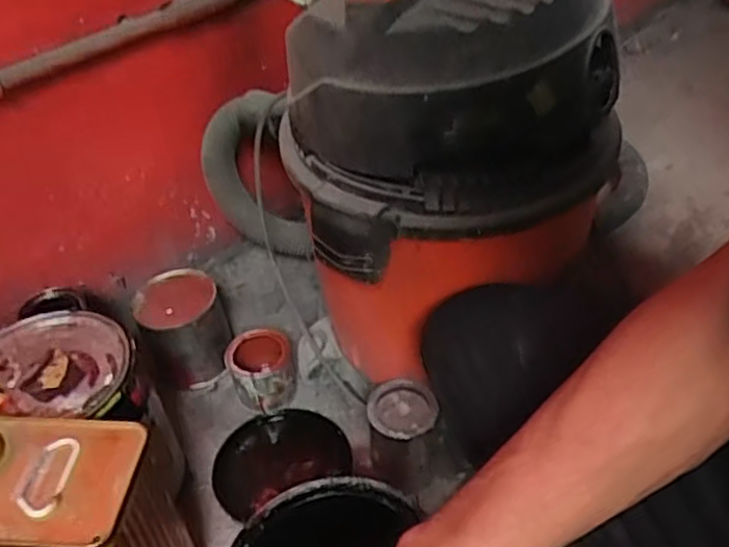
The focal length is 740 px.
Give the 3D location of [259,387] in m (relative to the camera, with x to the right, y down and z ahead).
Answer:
(-0.118, 0.128, 0.834)

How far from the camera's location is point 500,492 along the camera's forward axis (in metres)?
0.388

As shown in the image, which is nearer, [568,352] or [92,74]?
[568,352]

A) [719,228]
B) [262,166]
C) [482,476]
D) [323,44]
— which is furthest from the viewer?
[719,228]

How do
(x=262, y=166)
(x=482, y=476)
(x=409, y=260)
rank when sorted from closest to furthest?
1. (x=482, y=476)
2. (x=409, y=260)
3. (x=262, y=166)

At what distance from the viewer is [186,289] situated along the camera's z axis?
0.862 metres

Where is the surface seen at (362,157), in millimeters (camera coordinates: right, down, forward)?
(-2, -92, 582)

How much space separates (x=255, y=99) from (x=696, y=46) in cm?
77.7

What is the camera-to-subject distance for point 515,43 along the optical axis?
502 millimetres

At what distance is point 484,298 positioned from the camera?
625mm

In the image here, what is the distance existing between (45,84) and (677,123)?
0.858m

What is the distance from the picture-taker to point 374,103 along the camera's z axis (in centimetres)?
54.2

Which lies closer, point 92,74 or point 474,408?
point 474,408

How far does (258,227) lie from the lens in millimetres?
920

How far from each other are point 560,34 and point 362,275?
24.7 centimetres

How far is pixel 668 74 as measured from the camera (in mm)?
1133

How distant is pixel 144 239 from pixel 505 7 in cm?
59.1

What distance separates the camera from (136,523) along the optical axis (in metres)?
0.554

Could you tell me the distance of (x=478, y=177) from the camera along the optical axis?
563 millimetres

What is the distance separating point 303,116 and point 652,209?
1.980 feet

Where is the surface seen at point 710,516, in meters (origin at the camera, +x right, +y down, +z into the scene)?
(0.183, 0.129, 0.382)

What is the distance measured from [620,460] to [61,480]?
1.291ft
